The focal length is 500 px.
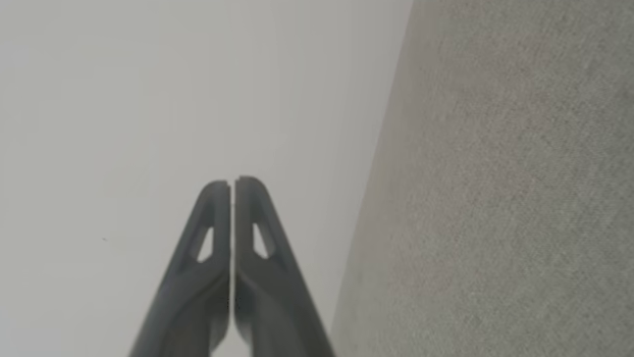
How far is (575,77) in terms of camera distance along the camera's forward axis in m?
0.210

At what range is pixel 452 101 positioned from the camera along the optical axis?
1.035 feet

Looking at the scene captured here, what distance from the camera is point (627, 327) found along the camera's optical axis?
0.194 metres

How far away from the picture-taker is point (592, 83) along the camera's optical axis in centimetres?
20.1

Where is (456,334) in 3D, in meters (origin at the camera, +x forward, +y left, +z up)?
(0.315, -0.076, -0.085)

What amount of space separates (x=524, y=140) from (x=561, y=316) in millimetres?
74

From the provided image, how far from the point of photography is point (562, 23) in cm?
21.6

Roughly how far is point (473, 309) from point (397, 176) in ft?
0.453

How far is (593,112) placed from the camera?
7.96 inches

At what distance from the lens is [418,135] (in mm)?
369

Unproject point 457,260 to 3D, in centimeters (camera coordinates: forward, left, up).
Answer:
(31.1, -7.7, -4.5)

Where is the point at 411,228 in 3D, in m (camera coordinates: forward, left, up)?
(0.377, -0.064, -0.034)

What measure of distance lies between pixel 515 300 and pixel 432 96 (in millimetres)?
140

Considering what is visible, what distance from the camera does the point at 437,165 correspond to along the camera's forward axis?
1.102 ft

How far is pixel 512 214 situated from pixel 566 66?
0.073 metres

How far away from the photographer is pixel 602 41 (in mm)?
195
